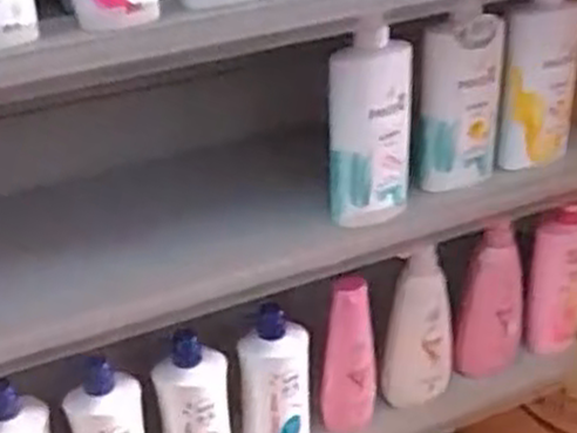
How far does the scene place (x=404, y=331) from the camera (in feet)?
4.032

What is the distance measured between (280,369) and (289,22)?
1.450 feet

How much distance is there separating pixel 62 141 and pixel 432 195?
551 millimetres

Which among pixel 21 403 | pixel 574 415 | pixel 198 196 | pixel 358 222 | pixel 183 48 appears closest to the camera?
pixel 183 48

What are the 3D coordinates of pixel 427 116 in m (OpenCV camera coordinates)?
(0.172, -0.123, 1.131)

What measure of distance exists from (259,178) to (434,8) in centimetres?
31.7

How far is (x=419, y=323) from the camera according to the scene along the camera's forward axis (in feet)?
4.016

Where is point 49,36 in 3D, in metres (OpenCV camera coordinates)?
(-0.212, -0.159, 0.780)

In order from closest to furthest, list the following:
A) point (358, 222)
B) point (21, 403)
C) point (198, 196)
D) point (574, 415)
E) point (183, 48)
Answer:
point (183, 48) < point (21, 403) < point (358, 222) < point (198, 196) < point (574, 415)

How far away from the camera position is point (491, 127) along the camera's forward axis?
1174 millimetres

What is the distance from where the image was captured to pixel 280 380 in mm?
1118

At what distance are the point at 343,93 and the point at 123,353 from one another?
401mm

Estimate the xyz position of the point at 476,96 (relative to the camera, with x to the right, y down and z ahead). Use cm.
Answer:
(23.1, -14.7, 112.9)

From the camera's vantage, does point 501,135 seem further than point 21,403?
Yes

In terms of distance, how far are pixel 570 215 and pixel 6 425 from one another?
0.835 m

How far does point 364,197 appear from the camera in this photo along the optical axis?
1.086 meters

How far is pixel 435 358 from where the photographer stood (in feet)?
4.075

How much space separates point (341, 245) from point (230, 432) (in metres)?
0.287

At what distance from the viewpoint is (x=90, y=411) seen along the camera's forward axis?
3.257 ft

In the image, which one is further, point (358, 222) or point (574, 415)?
point (574, 415)

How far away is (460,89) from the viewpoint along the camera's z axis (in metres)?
1.106

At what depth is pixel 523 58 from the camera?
1.166 m

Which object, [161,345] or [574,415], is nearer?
[161,345]
